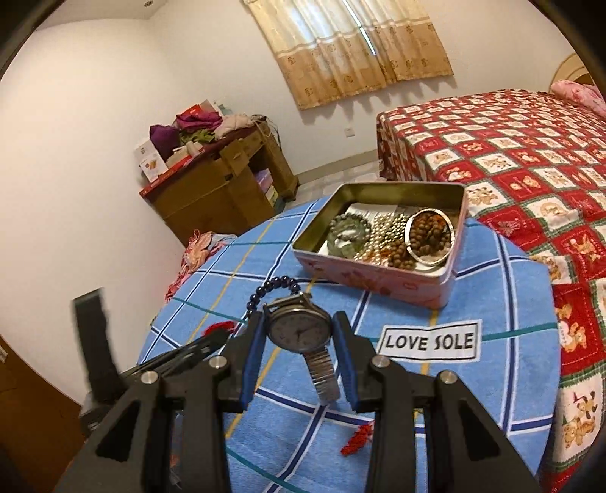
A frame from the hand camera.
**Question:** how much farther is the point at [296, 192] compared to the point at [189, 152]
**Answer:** 1.01 m.

